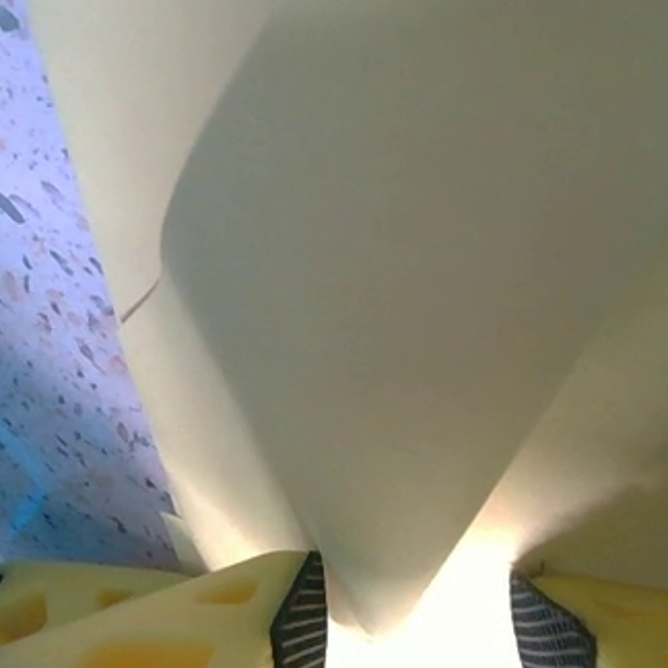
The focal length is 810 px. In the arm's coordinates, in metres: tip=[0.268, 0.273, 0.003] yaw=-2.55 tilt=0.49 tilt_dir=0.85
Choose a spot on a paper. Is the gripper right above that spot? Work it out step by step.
Paper: pixel (485, 203)
Spot straight below the gripper: (446, 574)
Gap right in the picture ≈ 0.004 m
Gap up in the picture ≈ 0.050 m
Picture right, in the arm's axes = (cos(yaw), sin(yaw)) = (cos(-2.55), sin(-2.55)) = (-0.830, -0.558)
Picture up, in the arm's axes = (-sin(yaw), cos(yaw)) = (0.558, -0.830)
Move = gap right × picture right + gap up × picture up = 0.004 × (-0.830, -0.558) + 0.050 × (0.558, -0.830) = (0.025, -0.044) m
Target = tip + move = (0.268, 0.273) + (0.025, -0.044) = (0.293, 0.229) m
Distance to move = √(0.025² + (-0.044)²) = 0.051 m
Lined up (within 0.02 m)? 0.051 ≥ 0.02, so no
